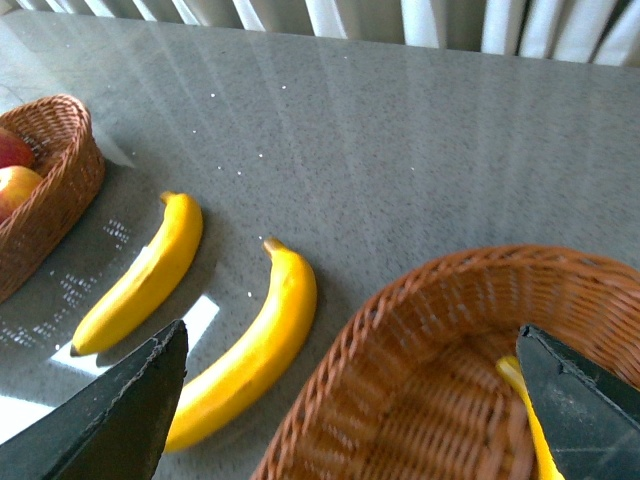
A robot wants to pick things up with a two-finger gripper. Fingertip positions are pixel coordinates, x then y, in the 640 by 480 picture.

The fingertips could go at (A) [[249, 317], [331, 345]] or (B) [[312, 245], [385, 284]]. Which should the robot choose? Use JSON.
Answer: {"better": "A", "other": "misses"}

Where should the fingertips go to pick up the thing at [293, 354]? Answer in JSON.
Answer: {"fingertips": [[234, 334], [331, 353]]}

